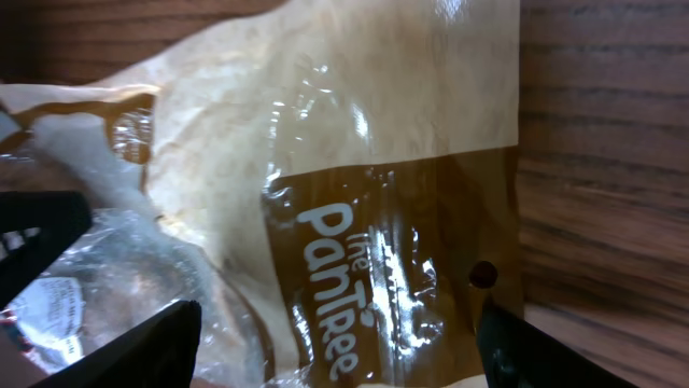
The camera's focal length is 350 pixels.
How far are the tips of the gripper jaws from the white printed label at <46, 307> in centimeters?
Answer: 13.5 centimeters
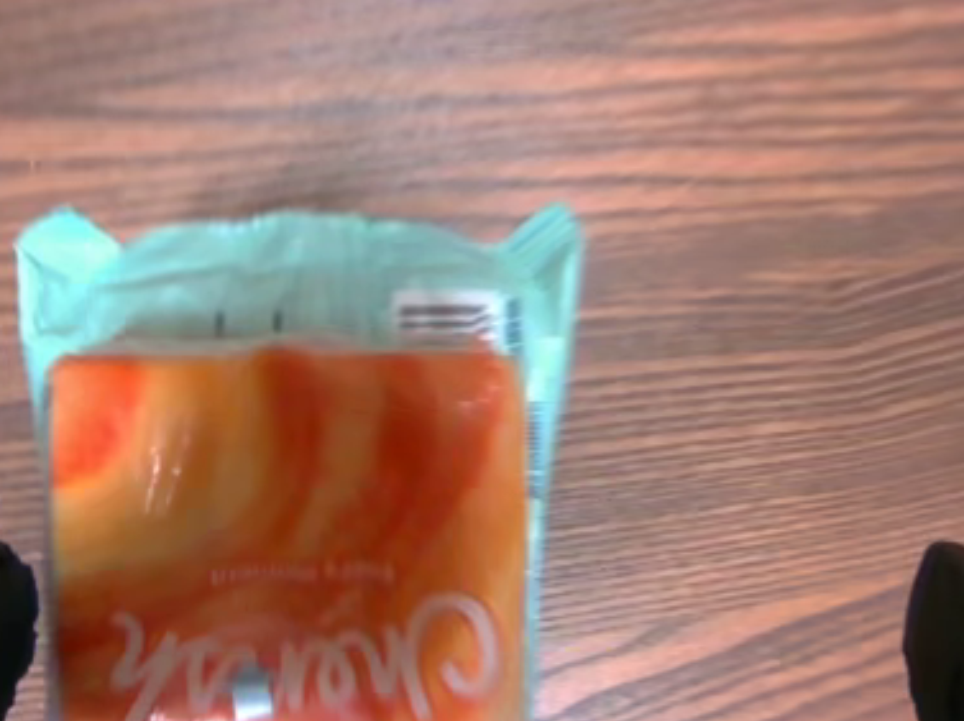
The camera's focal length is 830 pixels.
How far are the tips of the gripper jaws from the shiny orange packet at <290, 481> in centimeters?
Answer: 2.3 centimeters
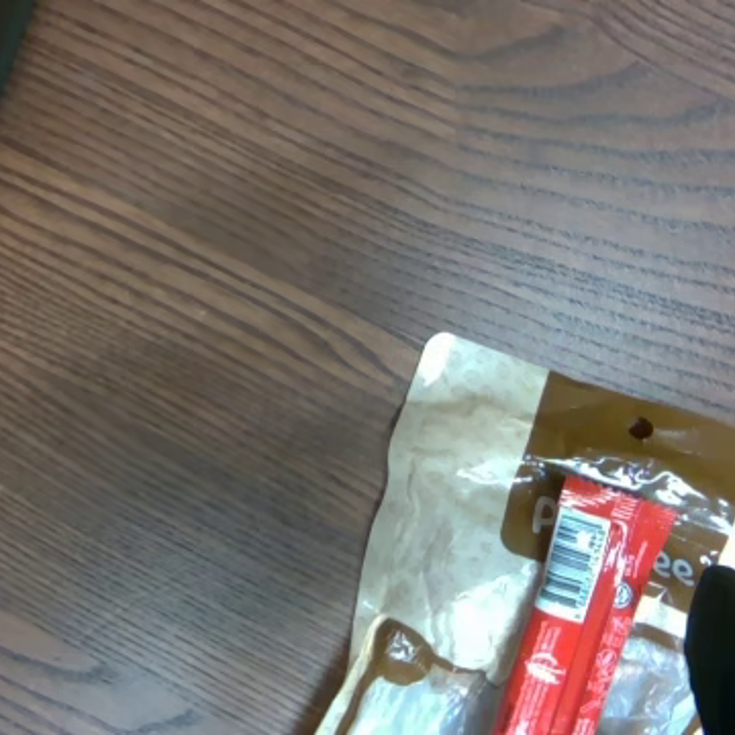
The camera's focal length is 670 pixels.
How far are the tips of the gripper jaws from the packet at <509, 427> in centimeters?
Answer: 15.7 centimeters
